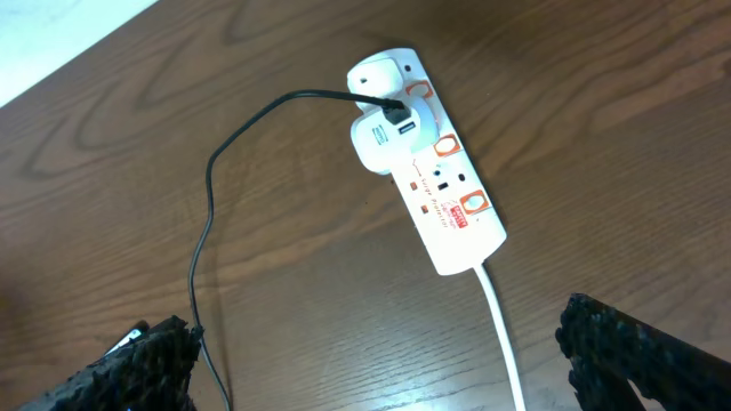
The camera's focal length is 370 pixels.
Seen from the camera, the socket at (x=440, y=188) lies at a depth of 31.3 centimeters.
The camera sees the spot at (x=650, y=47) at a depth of 30.3 centimeters.
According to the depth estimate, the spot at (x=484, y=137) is 33.3 centimeters from the camera.
